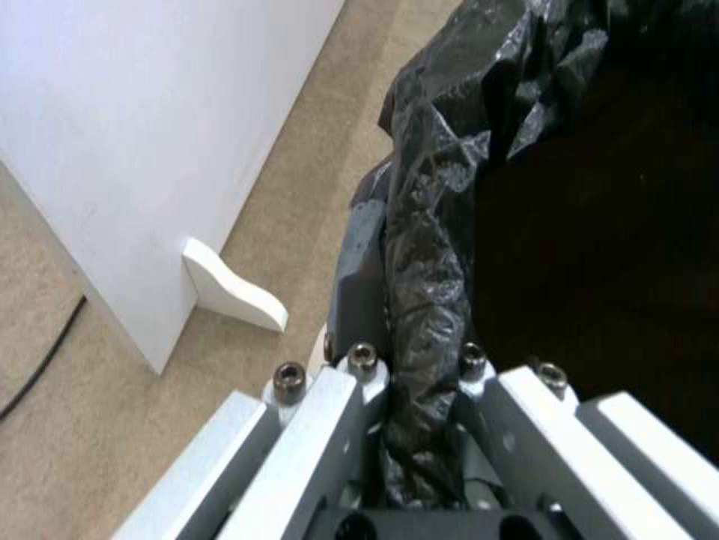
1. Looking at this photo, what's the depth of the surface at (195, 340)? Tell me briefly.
Somewhere near 21.8 inches.
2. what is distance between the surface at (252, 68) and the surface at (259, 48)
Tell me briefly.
That's roughly 1.2 inches.
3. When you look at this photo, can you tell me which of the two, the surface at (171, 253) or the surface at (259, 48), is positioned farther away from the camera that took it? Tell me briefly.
The more distant is the surface at (259, 48).
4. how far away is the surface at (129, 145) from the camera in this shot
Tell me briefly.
The surface at (129, 145) sits about 14.6 inches away.
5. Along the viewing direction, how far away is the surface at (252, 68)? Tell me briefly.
23.0 inches or so.
